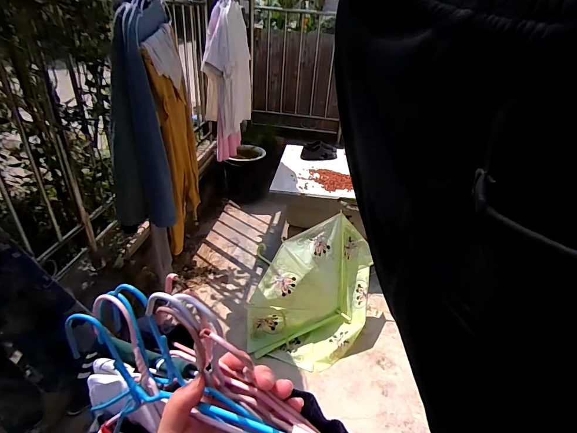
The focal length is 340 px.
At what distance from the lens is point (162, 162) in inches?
43.94

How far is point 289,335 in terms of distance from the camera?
169.1 centimetres

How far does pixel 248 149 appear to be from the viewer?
2876mm

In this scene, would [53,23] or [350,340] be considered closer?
[53,23]

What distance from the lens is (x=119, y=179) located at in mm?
1106

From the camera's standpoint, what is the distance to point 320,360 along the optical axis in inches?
64.20

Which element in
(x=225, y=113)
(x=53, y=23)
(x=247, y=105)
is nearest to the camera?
(x=53, y=23)

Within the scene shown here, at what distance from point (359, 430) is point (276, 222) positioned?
1.57m

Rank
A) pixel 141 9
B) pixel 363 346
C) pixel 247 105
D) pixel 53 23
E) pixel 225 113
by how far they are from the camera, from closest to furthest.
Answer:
pixel 141 9, pixel 53 23, pixel 363 346, pixel 225 113, pixel 247 105

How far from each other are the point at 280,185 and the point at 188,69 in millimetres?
1202

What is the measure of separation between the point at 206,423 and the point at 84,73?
1.41 meters

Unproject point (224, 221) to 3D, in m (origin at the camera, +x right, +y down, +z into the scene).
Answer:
(-0.493, 0.039, 2.610)

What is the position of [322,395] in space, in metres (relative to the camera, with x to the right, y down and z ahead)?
(0.152, 0.800, 1.502)

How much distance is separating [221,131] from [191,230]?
0.81 meters

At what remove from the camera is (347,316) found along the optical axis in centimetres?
179.1

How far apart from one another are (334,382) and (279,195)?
3.392 ft

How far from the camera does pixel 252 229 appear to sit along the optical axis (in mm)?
2559

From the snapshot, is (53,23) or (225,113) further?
(225,113)

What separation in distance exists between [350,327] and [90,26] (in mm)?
1692

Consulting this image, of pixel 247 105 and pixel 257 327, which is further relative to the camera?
pixel 247 105

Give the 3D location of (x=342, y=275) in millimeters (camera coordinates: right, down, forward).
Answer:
(285, 312, 1792)

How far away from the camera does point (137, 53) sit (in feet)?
3.17

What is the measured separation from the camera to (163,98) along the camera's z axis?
43.12 inches
